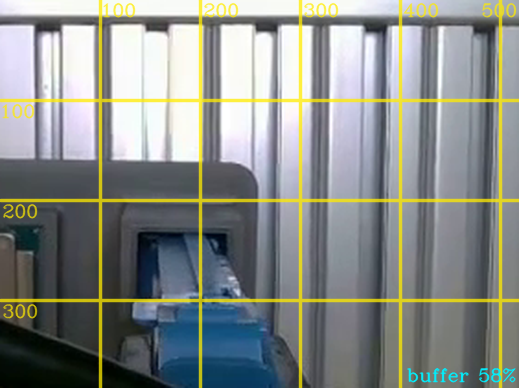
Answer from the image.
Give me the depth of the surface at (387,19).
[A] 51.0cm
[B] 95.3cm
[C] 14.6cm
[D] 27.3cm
[D]
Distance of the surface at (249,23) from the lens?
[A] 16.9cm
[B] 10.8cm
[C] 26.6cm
[C]
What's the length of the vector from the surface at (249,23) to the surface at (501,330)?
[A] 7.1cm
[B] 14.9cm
[B]
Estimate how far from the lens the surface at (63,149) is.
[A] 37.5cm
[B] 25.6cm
[B]
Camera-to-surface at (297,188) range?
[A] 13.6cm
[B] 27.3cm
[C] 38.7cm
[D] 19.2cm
[B]
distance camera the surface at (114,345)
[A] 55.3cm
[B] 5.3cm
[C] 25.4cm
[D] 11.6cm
[C]
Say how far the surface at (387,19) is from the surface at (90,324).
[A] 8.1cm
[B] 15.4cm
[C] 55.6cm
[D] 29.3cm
[B]
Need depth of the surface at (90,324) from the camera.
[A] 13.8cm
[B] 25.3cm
[B]
